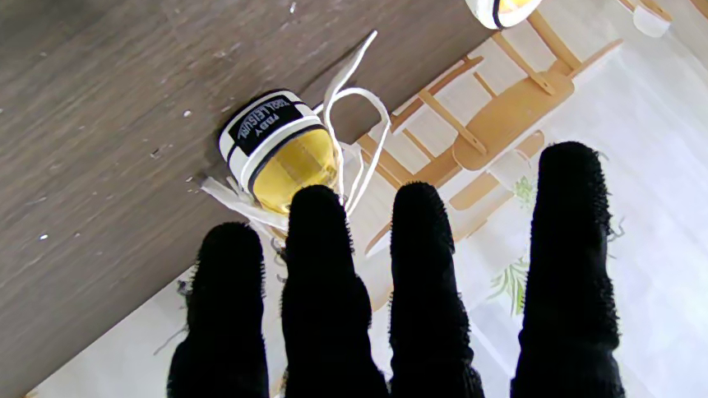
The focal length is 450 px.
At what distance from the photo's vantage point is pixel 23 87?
15.5 centimetres

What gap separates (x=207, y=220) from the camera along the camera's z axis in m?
0.46

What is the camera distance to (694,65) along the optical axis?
51.3cm

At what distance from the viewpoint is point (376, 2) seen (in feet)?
0.90

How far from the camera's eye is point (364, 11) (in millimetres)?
276

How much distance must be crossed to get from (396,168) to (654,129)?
318 mm

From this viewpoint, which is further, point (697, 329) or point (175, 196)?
point (697, 329)

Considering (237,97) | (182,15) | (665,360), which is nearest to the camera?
(182,15)

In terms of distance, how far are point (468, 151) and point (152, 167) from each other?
0.36m

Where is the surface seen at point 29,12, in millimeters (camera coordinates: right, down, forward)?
(-90, -52, 132)

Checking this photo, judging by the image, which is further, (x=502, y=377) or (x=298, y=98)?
(x=502, y=377)

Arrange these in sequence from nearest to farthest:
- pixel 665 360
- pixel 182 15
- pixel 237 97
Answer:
pixel 182 15, pixel 237 97, pixel 665 360

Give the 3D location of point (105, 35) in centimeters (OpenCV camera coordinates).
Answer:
(-8.3, -5.5, 15.9)

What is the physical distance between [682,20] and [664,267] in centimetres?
31.0

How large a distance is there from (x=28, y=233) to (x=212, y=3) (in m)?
0.15

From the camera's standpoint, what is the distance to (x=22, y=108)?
0.16 metres

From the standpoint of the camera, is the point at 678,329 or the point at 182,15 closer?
the point at 182,15

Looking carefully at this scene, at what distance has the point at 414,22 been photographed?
351 mm

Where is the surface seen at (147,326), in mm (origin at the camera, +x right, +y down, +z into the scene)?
(-246, 154, 568)

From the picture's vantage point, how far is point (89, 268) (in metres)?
0.34

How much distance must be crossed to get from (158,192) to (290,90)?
11.2cm

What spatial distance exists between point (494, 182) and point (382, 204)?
13.6cm

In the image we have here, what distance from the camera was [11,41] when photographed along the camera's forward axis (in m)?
0.14
